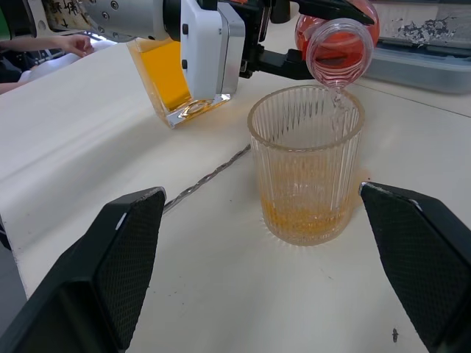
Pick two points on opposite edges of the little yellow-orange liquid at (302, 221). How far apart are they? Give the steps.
Actual span ≈ 5.9 cm
Endpoints: (265, 220), (345, 224)
Apparent span = √((345 − 265)² + (224 − 220)²) = 80 px
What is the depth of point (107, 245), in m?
0.063
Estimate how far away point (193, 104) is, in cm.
34.8
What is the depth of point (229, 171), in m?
0.280
